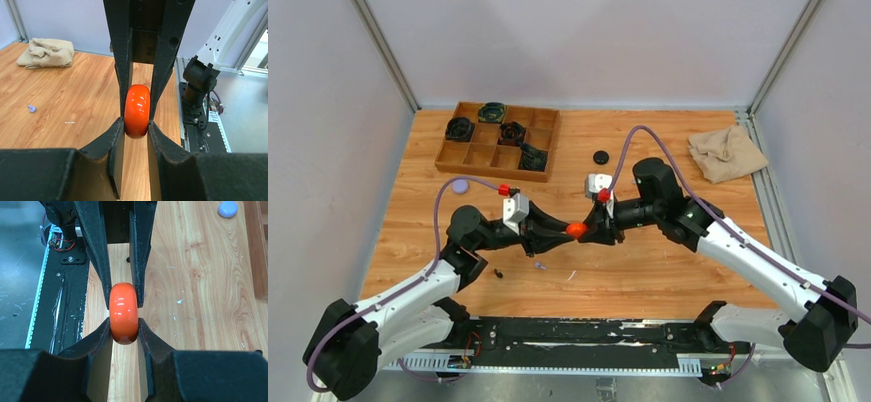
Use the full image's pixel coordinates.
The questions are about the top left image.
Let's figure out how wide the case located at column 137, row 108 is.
2.0 cm
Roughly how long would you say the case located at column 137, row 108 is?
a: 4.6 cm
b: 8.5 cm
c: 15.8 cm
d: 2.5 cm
a
